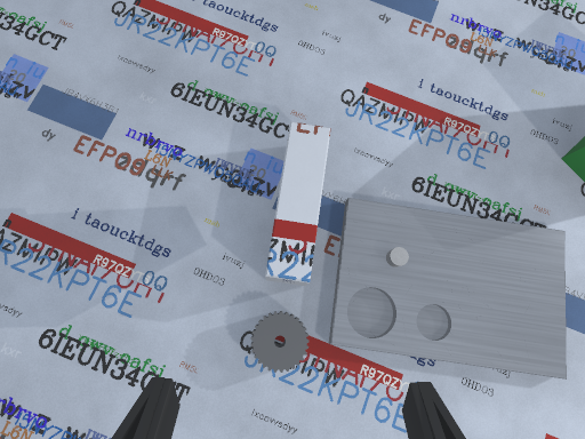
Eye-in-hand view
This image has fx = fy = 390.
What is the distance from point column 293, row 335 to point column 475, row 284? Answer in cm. 10
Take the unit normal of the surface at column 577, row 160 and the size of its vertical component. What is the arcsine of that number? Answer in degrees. 0
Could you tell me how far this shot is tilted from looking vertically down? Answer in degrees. 13
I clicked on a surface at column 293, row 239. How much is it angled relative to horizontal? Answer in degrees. 0
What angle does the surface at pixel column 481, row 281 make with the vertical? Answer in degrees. 90
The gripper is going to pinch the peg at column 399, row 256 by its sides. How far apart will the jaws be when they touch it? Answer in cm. 1
